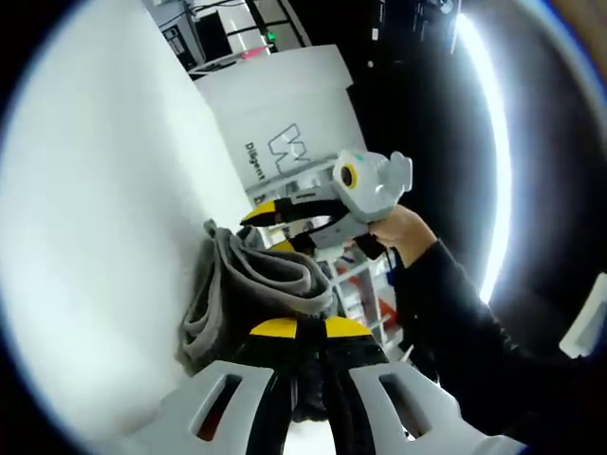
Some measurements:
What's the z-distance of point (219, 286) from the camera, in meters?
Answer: 0.121 meters
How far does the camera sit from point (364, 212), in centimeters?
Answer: 22.0 centimeters
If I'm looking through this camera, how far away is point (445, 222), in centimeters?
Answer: 219.1 centimeters
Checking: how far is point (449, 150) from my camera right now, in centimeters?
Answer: 169.8 centimeters
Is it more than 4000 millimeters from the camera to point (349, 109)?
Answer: nope
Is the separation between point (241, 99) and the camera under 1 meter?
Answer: nope
